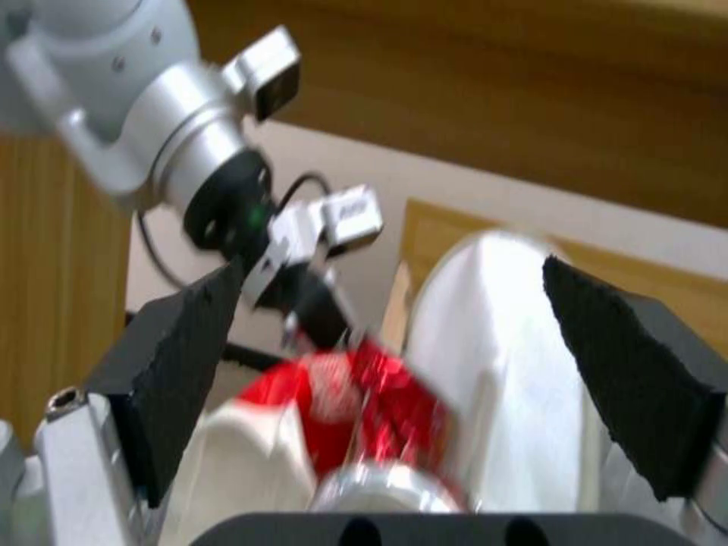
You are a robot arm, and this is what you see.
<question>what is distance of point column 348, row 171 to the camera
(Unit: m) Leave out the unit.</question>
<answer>1.060</answer>
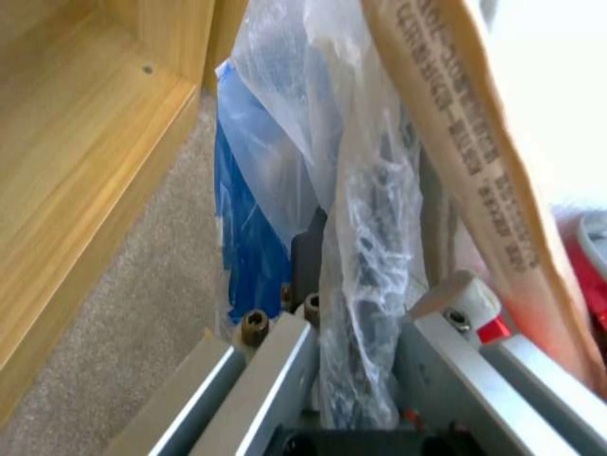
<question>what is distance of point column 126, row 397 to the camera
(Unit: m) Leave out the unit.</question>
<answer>0.404</answer>
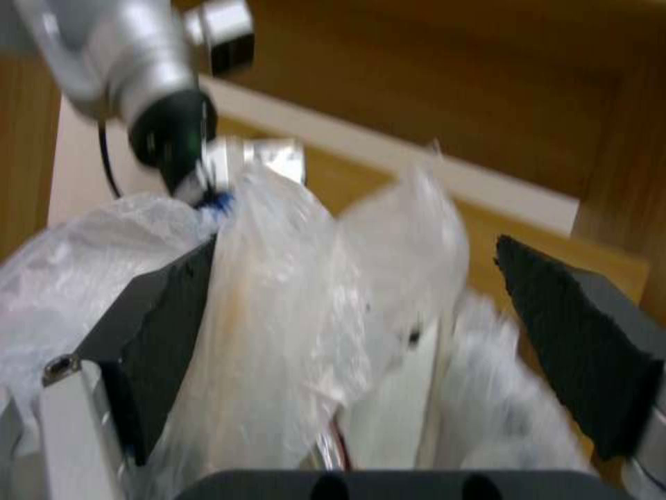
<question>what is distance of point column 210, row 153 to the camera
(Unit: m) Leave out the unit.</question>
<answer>0.245</answer>
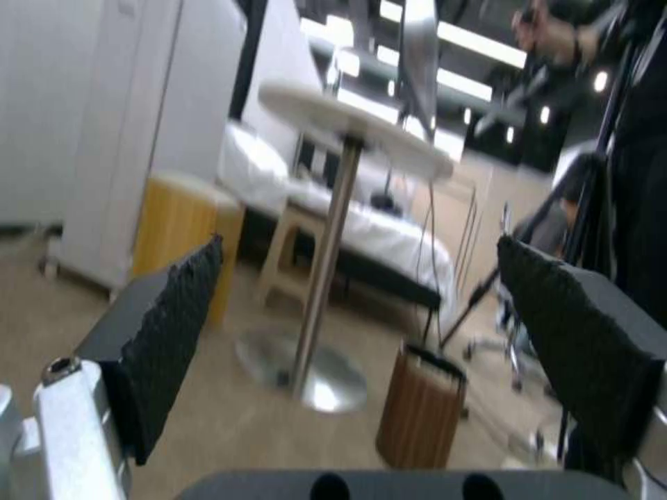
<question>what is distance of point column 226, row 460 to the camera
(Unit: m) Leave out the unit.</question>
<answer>0.767</answer>
